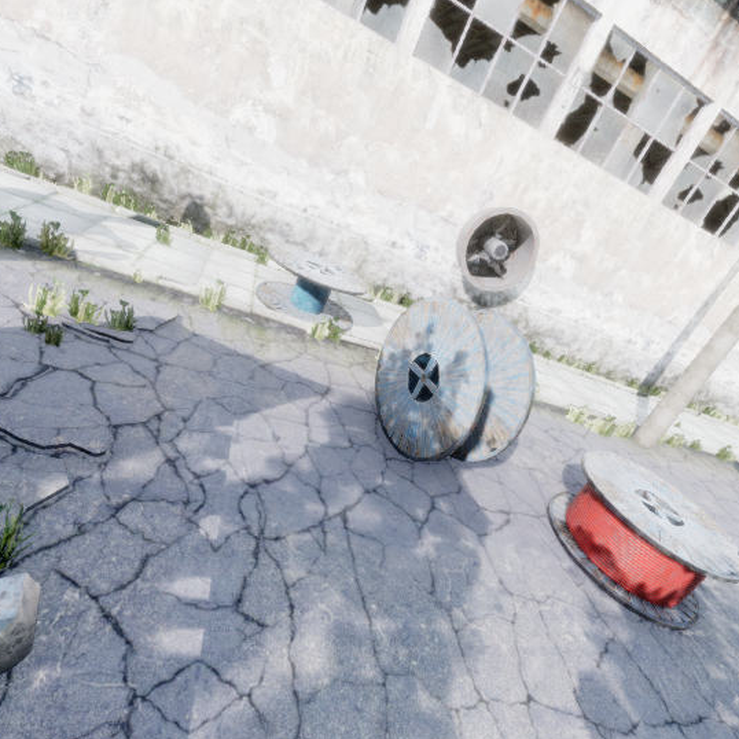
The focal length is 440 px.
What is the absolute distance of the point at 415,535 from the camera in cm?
464

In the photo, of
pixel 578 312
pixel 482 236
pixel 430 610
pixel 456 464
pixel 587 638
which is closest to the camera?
pixel 430 610

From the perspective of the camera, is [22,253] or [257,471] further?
[22,253]

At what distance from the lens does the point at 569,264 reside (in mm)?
12671

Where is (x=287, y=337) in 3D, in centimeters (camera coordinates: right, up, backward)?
(-138, 56, -756)

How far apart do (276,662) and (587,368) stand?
1386cm

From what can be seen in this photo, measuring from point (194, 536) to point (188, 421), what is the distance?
1488mm

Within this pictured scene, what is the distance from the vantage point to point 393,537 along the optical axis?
14.7 feet

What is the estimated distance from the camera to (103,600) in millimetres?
2973

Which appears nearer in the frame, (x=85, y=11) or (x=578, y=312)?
(x=85, y=11)

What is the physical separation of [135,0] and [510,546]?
37.1 ft

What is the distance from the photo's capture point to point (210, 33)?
8.72m

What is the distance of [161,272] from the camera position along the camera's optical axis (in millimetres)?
7759

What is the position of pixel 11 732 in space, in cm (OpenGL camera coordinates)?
(-178, -181, -230)

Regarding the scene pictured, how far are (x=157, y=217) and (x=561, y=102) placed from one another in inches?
395

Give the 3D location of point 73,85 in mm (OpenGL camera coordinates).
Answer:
(-5827, 5611, -8790)

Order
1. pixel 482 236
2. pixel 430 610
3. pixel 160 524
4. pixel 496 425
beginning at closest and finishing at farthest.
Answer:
pixel 160 524 → pixel 430 610 → pixel 496 425 → pixel 482 236

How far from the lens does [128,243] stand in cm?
821

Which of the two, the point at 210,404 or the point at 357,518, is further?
the point at 210,404

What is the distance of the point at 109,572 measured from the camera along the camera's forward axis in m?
3.14

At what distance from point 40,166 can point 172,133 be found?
9.12 feet

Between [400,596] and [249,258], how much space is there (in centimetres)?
851

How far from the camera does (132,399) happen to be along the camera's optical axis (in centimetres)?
473
